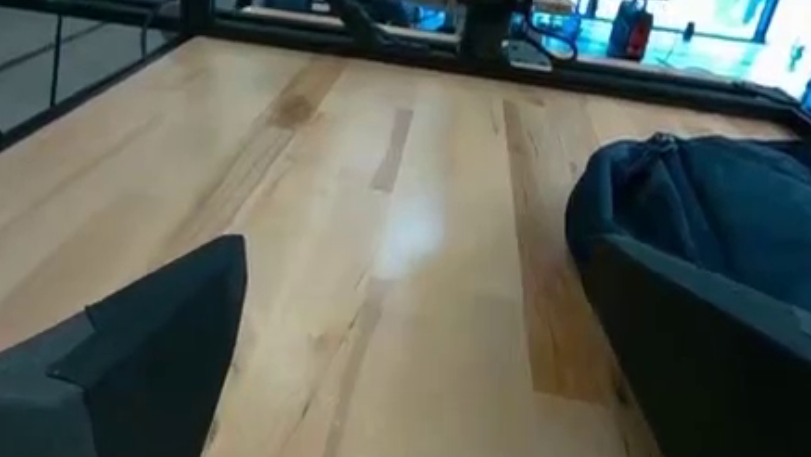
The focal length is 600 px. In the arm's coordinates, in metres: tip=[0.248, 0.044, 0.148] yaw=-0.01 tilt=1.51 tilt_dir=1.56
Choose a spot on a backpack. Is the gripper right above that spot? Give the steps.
Backpack: pixel (795, 229)
Where the gripper would land: below the picture
Offset right in the picture ≈ 0.202 m
Offset up in the picture ≈ 0.166 m
Picture right, in the arm's axes = (cos(yaw), sin(yaw)) = (cos(-0.01), sin(-0.01)) = (1.000, -0.010)
Picture up, in the arm's axes = (-sin(yaw), cos(yaw)) = (0.010, 1.000)
Move = offset right · picture right + offset up · picture up = 0.202 · (1.000, -0.010) + 0.166 · (0.010, 1.000) = (0.204, 0.164) m
Target = tip + move = (0.248, 0.044) + (0.204, 0.164) = (0.452, 0.208) m
Distance to move = √(0.204² + 0.164²) = 0.262 m
Lined up (within 0.02 m)? 0.262 ≥ 0.02, so no
